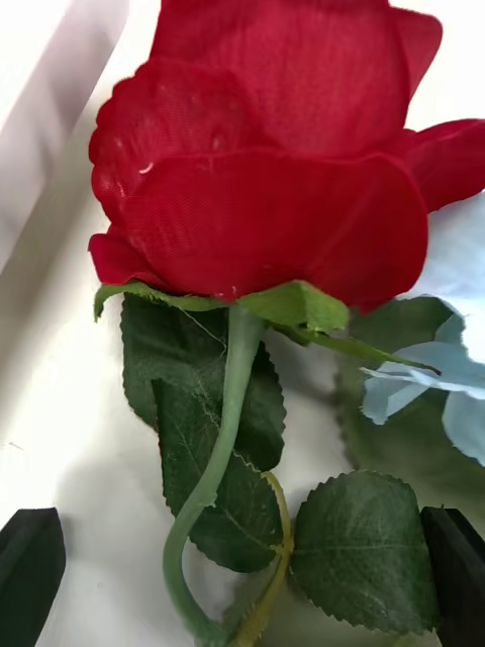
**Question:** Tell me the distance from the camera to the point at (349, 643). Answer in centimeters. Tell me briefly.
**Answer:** 10.7 cm or so.

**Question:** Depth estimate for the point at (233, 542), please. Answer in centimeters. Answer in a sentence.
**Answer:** It's roughly 10.2 cm from the lens.

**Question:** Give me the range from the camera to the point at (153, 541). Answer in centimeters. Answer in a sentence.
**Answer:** It's roughly 11.0 cm from the lens.

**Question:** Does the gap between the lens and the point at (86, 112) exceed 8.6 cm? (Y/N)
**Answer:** Y

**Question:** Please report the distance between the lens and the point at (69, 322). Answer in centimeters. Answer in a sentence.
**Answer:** The point at (69, 322) sits about 11.3 cm away.

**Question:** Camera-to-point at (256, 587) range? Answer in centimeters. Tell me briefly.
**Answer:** 11.1 cm from the camera.

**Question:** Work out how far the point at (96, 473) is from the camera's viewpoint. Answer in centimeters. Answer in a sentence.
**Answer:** I'd say 11.0 cm.

